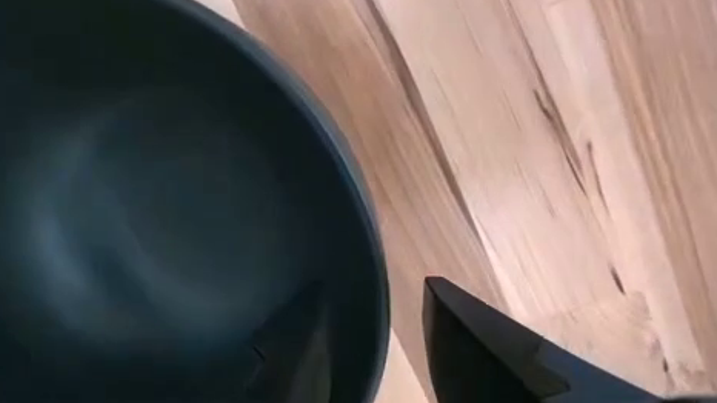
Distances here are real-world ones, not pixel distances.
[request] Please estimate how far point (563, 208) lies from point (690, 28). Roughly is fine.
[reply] About 63 mm
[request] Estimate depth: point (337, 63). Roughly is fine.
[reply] About 170 mm
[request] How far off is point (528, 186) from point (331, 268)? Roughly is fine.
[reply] About 75 mm
